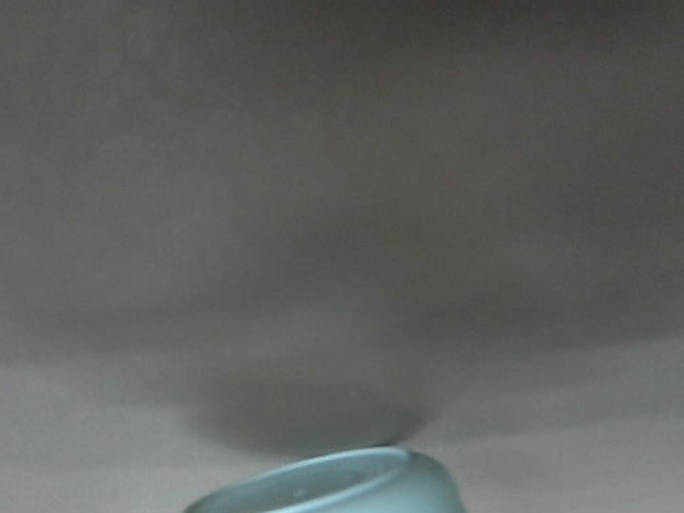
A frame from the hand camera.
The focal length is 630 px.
Camera-to-point at <401, 310> range? I need it in metres. Leave out the unit.
=> 0.069
How far away from the viewer does the point at <197, 494> sit? I need it in metres. Leave out the unit.
=> 0.177
How far does the point at <358, 346> lie from the point of view of this shot? I need it in metres. Leave out the unit.
=> 0.078
